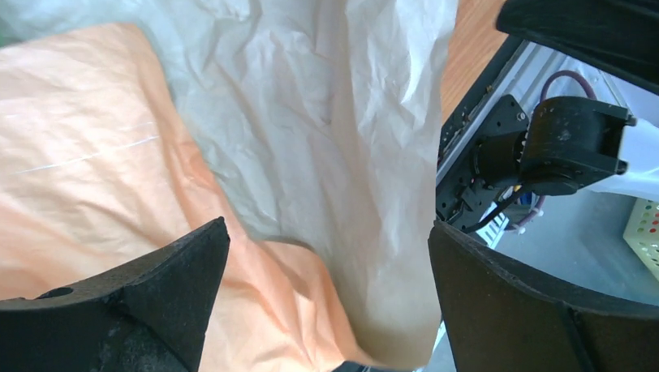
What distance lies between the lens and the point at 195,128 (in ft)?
1.01

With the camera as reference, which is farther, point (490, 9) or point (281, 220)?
point (490, 9)

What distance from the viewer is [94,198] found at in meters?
0.25

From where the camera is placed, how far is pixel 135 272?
3.50 inches

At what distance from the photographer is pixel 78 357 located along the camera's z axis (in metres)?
0.06

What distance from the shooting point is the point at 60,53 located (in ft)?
0.79

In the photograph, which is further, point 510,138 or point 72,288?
point 510,138

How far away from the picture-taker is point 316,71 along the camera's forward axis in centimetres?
35.4

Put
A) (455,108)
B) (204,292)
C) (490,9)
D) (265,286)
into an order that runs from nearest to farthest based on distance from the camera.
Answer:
(204,292) < (265,286) < (455,108) < (490,9)

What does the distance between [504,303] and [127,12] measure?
34.4 centimetres

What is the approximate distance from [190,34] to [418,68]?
0.22m

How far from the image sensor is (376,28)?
0.630 feet

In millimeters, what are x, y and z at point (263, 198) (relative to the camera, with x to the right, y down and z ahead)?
(-62, 12, 330)

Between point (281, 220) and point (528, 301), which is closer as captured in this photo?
point (528, 301)

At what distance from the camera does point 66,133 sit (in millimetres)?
241

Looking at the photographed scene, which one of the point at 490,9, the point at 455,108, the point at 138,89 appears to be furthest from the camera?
the point at 490,9

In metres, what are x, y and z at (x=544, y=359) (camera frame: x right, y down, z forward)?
(0.044, 0.035, 0.070)

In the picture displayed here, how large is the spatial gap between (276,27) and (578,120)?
0.30 m

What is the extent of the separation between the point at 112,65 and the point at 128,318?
0.24 m

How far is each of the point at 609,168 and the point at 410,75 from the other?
0.771ft

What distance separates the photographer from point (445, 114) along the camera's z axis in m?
0.43

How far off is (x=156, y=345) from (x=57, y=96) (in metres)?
0.23

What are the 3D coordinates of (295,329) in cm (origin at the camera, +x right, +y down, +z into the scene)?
(-2.9, 12.2, 29.8)
